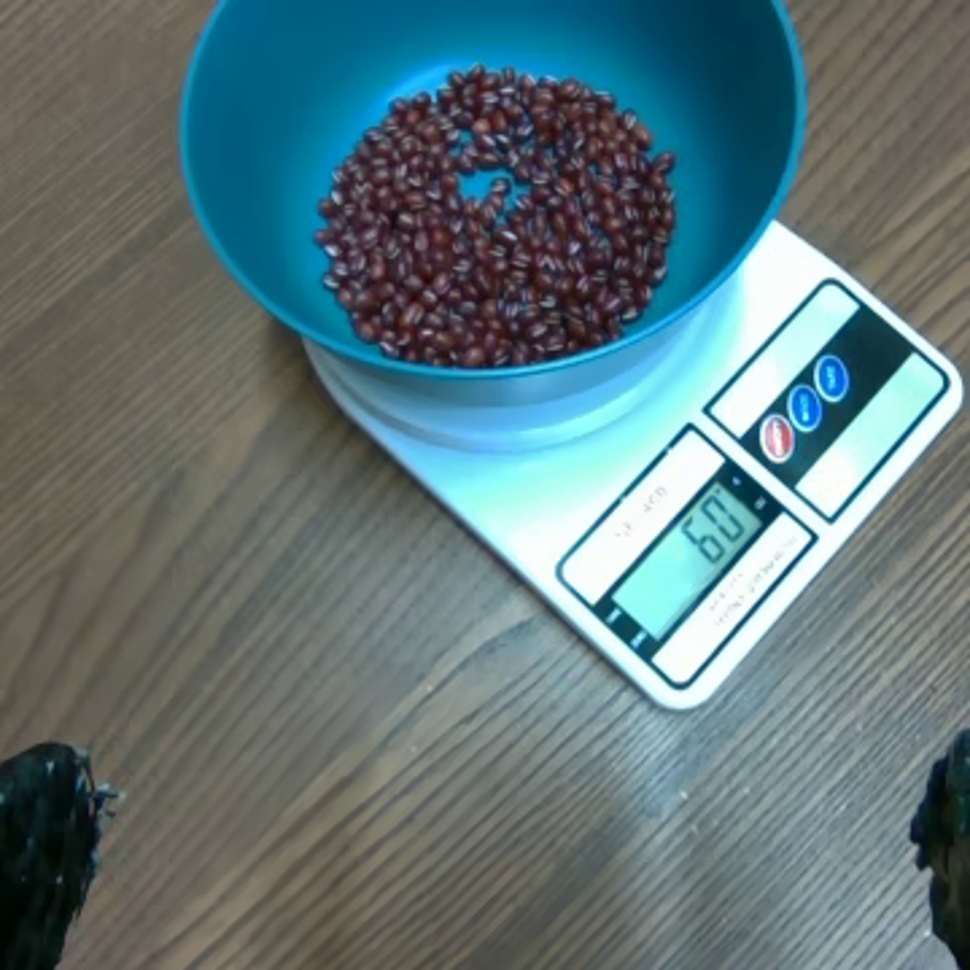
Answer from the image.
| the blue bowl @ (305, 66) depth along approach from fingertips (mm) | 239 |
| left or right from the fingertips to the white scale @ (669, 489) | right |
| planar TCP move to the blue bowl (mm) | 69 left; 71 up |
| measured depth of the white scale (mm) | 281 |
